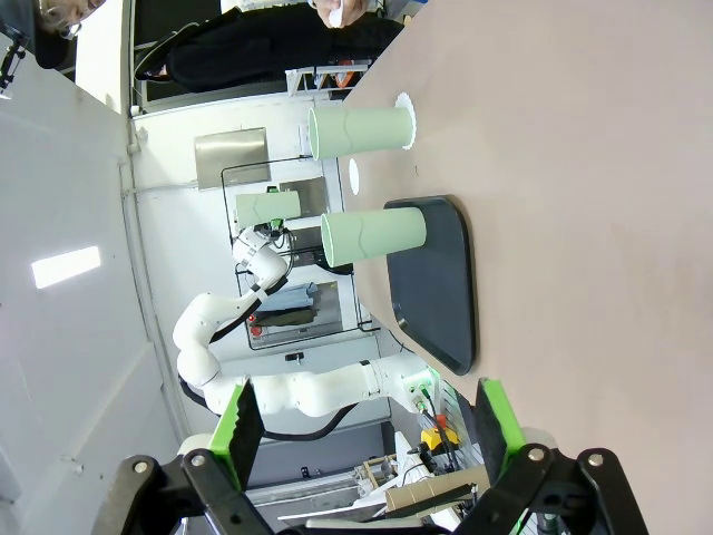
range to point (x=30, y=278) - 1.88 m
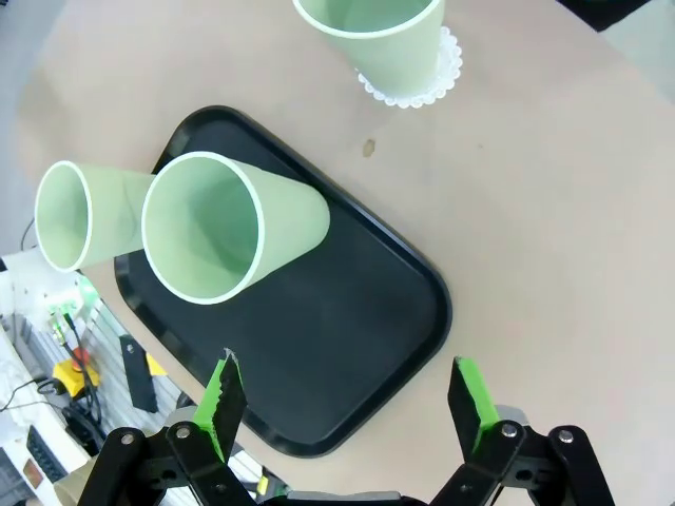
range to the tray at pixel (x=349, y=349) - 0.36 m
